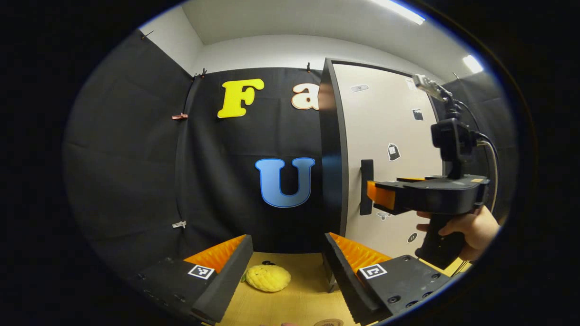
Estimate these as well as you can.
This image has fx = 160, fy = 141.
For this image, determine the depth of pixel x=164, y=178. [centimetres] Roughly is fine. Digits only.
58

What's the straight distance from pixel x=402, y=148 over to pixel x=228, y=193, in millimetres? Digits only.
773

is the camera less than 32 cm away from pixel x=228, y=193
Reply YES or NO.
NO

